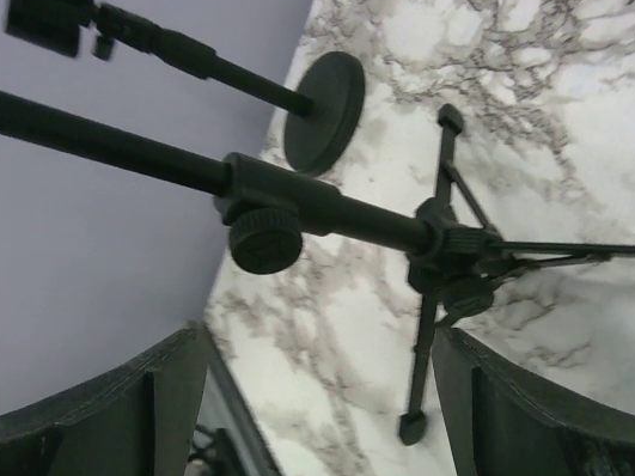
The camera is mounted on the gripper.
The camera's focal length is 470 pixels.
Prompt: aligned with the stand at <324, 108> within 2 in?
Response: no

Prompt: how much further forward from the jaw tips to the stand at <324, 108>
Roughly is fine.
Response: About 28 cm, forward only.

